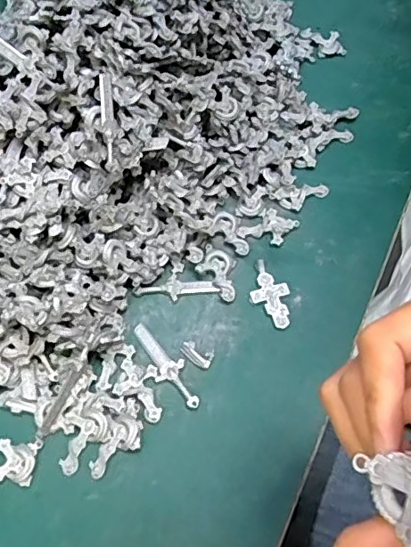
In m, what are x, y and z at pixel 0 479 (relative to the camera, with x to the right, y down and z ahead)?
(-0.137, 0.136, 0.396)

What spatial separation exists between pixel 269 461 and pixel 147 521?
3.45 inches

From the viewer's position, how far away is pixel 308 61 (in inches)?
22.29

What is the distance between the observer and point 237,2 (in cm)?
54.9

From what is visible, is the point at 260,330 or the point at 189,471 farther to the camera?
the point at 260,330

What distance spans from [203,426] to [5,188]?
0.227m

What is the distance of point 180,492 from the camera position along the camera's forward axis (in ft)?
1.282

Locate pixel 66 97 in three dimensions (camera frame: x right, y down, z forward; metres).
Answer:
(-0.108, -0.136, 0.423)

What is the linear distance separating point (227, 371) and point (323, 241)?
13.6 centimetres

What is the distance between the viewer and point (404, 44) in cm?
56.3

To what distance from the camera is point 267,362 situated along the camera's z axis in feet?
1.400

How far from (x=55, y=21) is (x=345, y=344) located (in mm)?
350

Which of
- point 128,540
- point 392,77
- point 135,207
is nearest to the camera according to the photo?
point 128,540

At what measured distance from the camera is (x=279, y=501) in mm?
387

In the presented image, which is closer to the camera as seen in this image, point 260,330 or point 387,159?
point 260,330

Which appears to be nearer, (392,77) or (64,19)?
(64,19)

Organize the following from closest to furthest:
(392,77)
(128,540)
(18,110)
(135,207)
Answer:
(128,540) → (18,110) → (135,207) → (392,77)

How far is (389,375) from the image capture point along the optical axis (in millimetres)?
196

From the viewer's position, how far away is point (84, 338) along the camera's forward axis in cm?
40.6

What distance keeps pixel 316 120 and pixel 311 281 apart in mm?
159

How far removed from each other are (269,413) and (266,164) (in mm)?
209

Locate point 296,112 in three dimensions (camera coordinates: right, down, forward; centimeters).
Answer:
(8.5, -15.1, 51.3)

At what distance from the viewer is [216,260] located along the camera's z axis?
0.459 m
